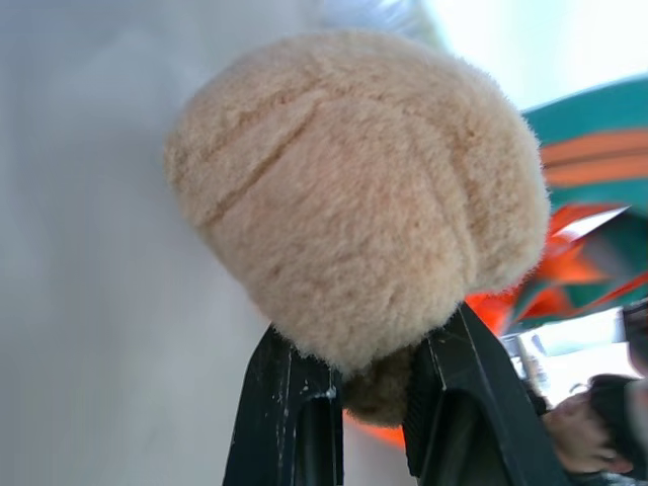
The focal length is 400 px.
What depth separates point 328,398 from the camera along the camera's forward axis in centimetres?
5.9

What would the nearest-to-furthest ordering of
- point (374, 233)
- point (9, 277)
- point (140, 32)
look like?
point (374, 233), point (9, 277), point (140, 32)

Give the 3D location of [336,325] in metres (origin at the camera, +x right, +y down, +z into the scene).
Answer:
(0.002, 0.012, 0.061)

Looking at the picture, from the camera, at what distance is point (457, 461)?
63 millimetres

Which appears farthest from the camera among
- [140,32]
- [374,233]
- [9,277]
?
[140,32]

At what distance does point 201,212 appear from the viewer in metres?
0.066

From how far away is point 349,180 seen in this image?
2.44 inches

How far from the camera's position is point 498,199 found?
0.065 metres

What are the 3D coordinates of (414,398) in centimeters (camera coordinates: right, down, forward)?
(1.5, 2.6, 6.6)

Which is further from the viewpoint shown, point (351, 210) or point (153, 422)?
point (153, 422)

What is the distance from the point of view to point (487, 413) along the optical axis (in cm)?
5.8

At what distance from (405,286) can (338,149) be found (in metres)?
0.024

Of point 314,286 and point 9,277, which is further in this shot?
point 9,277

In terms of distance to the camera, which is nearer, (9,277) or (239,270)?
(239,270)

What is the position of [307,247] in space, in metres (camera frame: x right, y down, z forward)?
(-0.003, 0.000, 0.061)

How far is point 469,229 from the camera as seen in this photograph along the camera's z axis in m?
0.065

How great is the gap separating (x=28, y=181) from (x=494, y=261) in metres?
0.134

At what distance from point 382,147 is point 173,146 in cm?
3.6

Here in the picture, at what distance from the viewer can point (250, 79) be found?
6.7 cm

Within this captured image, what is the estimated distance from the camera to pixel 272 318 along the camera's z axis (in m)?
0.064

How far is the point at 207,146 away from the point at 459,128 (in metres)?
0.042

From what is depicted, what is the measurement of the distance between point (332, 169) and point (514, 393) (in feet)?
0.143

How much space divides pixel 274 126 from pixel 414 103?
0.92 inches
